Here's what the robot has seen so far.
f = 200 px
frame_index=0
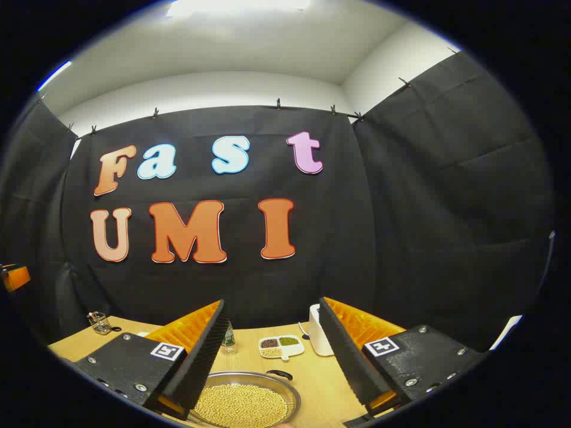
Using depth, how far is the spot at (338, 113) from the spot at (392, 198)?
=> About 80.4 cm.
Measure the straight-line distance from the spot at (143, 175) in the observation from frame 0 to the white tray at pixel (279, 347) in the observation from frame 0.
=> About 107.1 cm.
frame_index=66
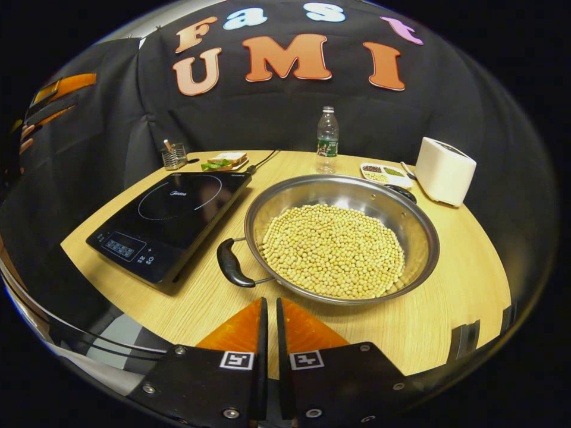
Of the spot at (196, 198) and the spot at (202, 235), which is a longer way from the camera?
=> The spot at (196, 198).
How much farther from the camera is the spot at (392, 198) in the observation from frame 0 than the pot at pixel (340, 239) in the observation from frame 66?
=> 65.4 cm.
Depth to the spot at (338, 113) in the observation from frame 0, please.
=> About 117.6 cm.
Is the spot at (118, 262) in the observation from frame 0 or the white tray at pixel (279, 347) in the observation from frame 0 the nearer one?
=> The white tray at pixel (279, 347) in the observation from frame 0.
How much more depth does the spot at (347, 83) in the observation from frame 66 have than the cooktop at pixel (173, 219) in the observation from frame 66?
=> About 26.2 cm.
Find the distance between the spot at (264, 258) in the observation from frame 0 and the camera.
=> About 80.5 cm.
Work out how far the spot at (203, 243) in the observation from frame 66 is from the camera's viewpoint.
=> About 30.1 cm.
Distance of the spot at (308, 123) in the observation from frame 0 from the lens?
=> About 111.0 cm.
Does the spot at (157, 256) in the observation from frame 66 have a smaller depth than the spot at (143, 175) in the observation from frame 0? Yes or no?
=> Yes.
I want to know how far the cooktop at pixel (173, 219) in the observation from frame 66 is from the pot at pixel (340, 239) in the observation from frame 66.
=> About 27.5 cm.
